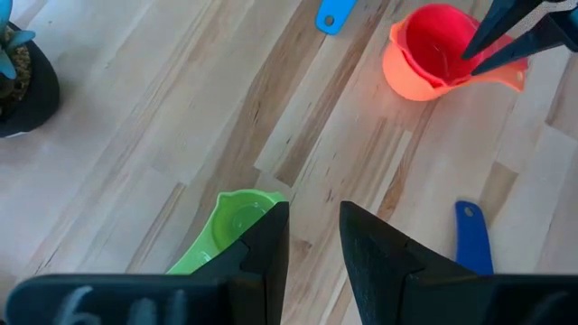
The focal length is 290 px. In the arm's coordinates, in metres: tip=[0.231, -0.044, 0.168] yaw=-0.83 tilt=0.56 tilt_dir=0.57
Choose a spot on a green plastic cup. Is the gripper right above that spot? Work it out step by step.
Green plastic cup: at (244, 204)
Where the gripper would land: (282, 221)
Gap right in the image ≈ -0.036 m
Gap up in the image ≈ 0.014 m
Image right, in the arm's axes = (cos(yaw), sin(yaw)) = (cos(-0.83), sin(-0.83)) = (0.675, -0.738)
Image up, in the arm's axes = (-sin(yaw), cos(yaw)) = (0.738, 0.675)
Move = gap right × image right + gap up × image up = -0.036 × (0.675, -0.738) + 0.014 × (0.738, 0.675) = (-0.014, 0.036) m
Target = tip + move = (0.231, -0.044) + (-0.014, 0.036) = (0.217, -0.008) m
Distance to move = √((-0.014)² + 0.036²) = 0.039 m
Lined up (within 0.02 m)? 0.039 ≥ 0.02, so no
